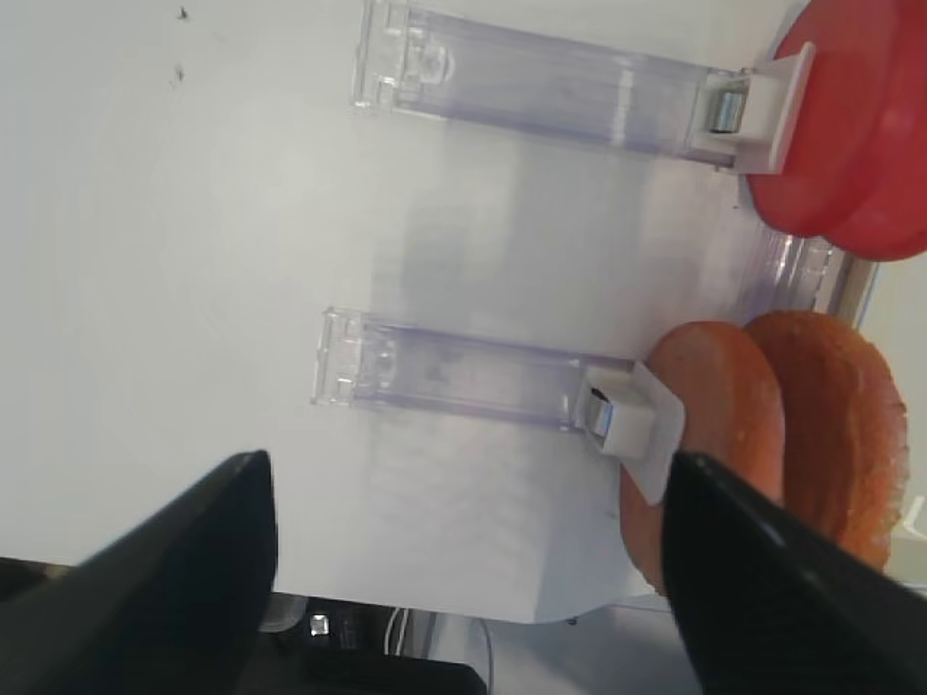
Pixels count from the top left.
The left/right displacement of the bun halves at pixel x=768, y=436 relative to the tool tip is 0.09 meters right.
Only counting the approach direction, the bun halves at pixel x=768, y=436 is forward of the fingertip plane by 0.07 meters.
